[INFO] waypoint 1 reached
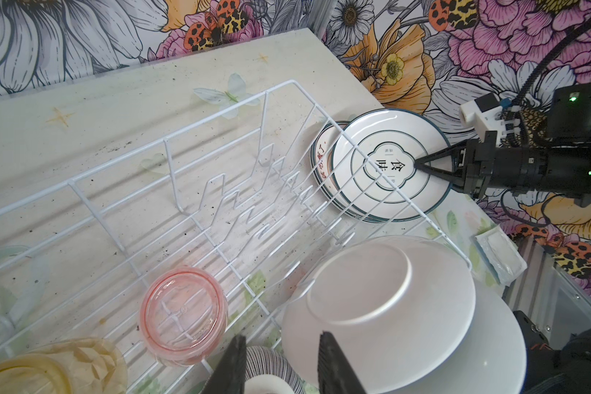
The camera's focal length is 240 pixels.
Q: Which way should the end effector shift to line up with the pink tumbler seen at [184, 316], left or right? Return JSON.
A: {"estimate": "left"}
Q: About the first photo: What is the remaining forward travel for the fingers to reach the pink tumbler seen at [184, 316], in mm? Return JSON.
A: {"estimate_mm": 72}
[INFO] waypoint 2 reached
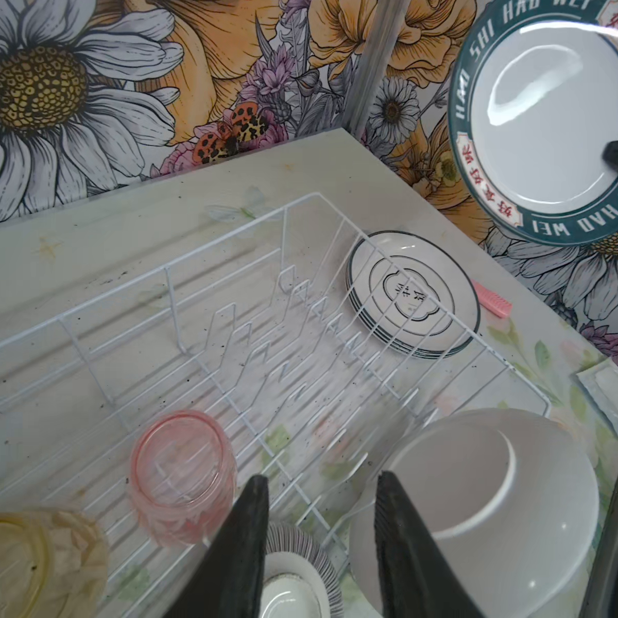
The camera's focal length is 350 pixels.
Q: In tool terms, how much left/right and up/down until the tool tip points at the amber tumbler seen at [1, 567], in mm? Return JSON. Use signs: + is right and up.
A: {"right_mm": -164, "up_mm": -109}
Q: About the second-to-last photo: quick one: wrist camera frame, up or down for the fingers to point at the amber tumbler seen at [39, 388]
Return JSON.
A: {"estimate": "down"}
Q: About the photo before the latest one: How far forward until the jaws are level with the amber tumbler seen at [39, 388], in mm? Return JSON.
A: {"estimate_mm": 27}
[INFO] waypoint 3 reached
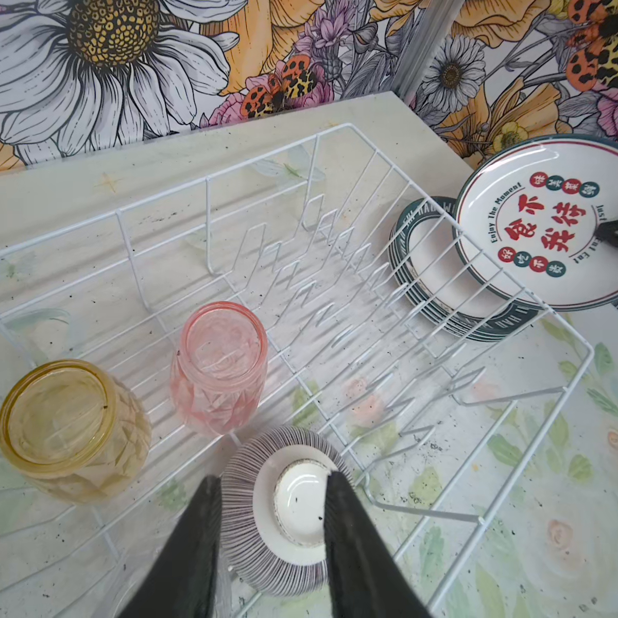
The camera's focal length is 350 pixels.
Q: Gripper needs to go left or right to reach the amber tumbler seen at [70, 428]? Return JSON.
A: {"estimate": "left"}
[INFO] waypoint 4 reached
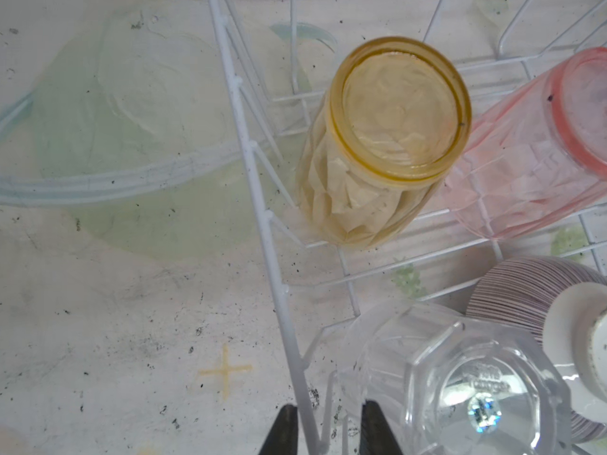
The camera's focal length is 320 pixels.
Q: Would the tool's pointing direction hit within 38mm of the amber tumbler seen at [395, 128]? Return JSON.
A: {"estimate": false}
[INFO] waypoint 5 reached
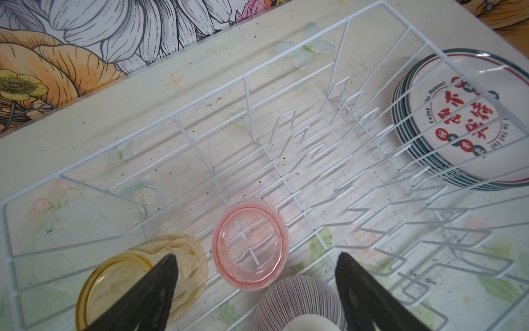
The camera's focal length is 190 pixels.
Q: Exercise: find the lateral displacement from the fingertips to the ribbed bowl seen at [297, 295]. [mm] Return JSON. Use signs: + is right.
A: {"right_mm": 42}
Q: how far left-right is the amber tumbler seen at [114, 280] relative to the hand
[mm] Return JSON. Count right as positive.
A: {"right_mm": -109}
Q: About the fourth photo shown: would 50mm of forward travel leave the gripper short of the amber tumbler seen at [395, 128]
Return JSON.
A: {"estimate": true}
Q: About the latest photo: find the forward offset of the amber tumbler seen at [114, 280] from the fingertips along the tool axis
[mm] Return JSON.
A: {"estimate_mm": 29}
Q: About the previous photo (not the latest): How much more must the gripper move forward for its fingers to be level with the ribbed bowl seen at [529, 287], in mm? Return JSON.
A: {"estimate_mm": 93}
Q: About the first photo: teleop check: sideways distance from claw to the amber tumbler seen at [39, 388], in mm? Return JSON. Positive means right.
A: {"right_mm": -146}
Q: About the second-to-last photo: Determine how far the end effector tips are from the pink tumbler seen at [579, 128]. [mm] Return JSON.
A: {"estimate_mm": 160}
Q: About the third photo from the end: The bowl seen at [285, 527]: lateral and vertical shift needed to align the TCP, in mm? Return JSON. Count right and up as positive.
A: {"right_mm": 8, "up_mm": -136}
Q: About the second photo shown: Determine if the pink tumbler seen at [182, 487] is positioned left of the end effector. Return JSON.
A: {"estimate": true}
